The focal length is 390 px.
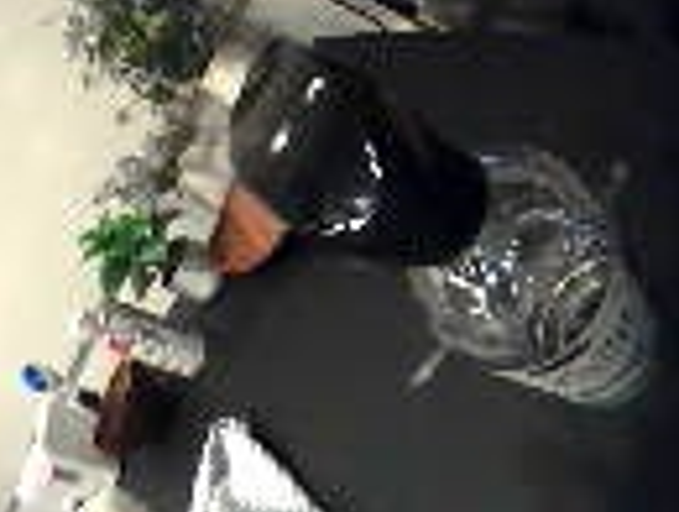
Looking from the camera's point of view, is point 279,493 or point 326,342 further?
point 326,342

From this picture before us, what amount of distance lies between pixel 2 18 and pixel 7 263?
53.1cm

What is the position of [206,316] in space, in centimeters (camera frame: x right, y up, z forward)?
(-21.7, -10.5, 64.8)

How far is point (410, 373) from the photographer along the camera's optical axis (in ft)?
1.03

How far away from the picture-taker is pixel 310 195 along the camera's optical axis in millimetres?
73

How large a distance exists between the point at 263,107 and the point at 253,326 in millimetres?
466

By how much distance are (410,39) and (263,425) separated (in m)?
0.46

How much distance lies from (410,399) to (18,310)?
0.87m

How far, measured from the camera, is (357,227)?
0.238 ft

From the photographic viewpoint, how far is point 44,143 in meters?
0.58

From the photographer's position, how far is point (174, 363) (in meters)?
0.57

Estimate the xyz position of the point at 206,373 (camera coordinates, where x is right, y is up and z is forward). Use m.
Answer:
(-0.188, -0.182, 0.570)

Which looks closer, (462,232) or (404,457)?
(462,232)

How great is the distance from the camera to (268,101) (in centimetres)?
8.0

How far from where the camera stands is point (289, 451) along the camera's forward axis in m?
0.37

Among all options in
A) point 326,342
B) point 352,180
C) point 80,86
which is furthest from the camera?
point 80,86

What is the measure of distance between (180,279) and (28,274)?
42.4 centimetres

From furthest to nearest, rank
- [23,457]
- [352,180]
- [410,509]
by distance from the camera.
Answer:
[23,457]
[410,509]
[352,180]

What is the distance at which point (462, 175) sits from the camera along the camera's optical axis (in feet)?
0.30

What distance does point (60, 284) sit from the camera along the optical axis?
0.72m

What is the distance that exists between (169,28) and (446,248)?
55.1cm

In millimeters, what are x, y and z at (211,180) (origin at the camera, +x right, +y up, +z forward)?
(-217, 134, 671)
